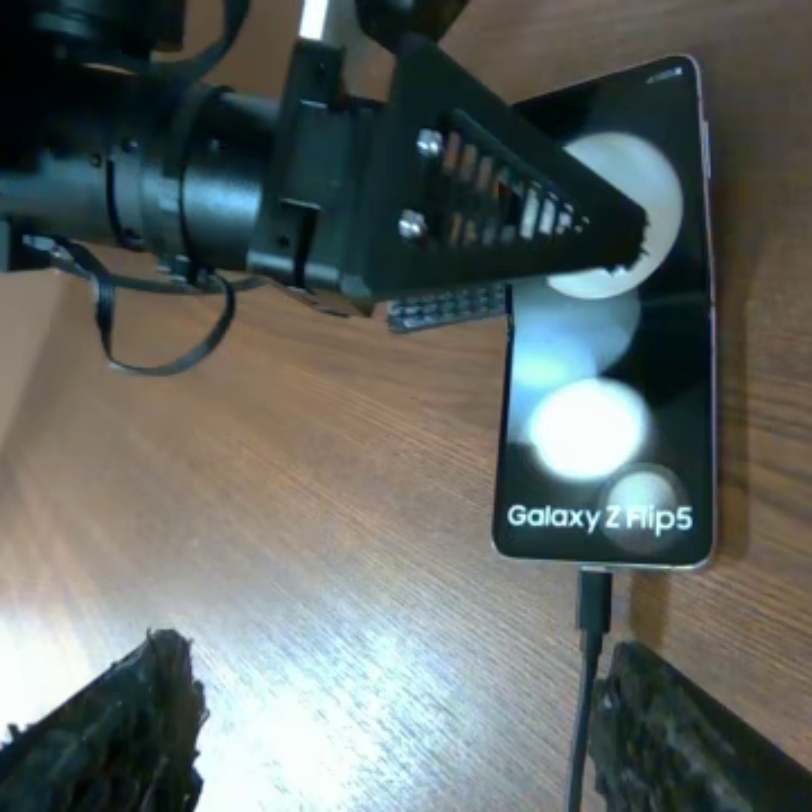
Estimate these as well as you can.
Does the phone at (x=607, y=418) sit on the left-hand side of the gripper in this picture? No.
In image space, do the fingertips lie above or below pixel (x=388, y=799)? Above.
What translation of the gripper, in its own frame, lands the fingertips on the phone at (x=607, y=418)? 6.6cm to the right, 3.3cm down and 14.6cm forward.
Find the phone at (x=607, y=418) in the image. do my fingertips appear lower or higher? Lower.
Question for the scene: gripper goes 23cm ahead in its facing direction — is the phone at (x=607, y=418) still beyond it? No.
